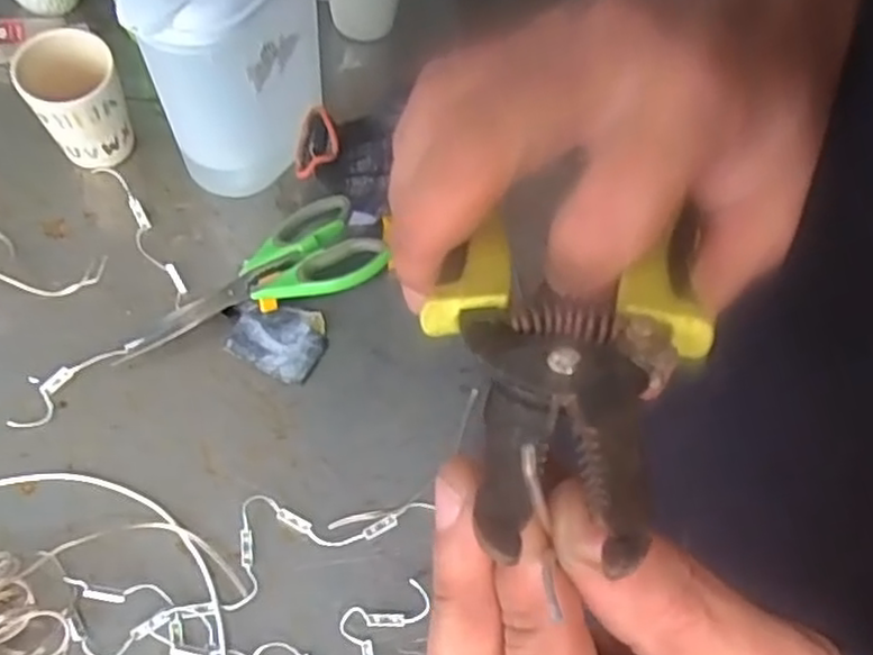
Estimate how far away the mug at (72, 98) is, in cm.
62.1
